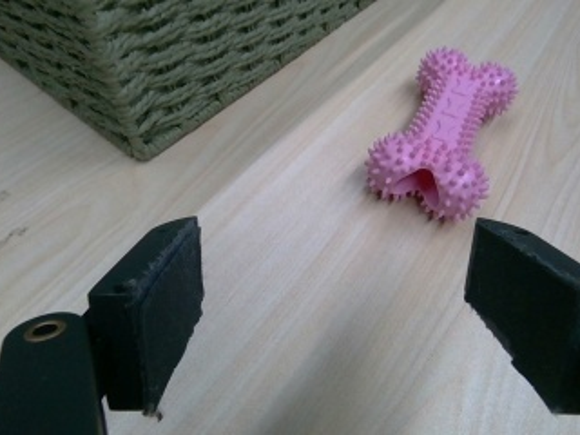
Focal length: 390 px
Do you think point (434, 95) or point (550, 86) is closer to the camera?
Closer: point (434, 95)
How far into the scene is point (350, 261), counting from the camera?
18.2 cm or so.
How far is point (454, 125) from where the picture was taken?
19.6 cm, roughly.
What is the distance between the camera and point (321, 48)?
Its depth is about 28.0 cm.
